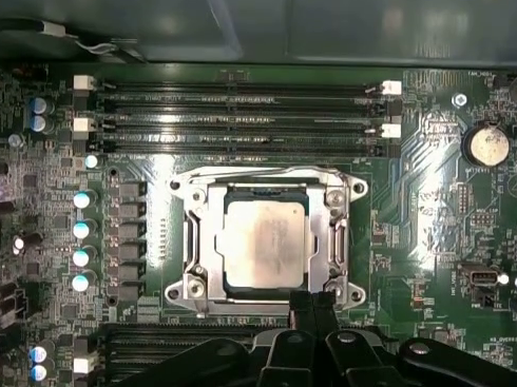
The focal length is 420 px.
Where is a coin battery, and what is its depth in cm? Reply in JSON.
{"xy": [486, 146], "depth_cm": 21.1}
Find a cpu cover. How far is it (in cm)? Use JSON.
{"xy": [337, 240], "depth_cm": 20.9}
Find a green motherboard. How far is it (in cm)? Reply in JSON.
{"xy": [426, 209], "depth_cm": 21.7}
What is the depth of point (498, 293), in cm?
21.8
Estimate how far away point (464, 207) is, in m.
0.22
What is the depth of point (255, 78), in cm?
21.3
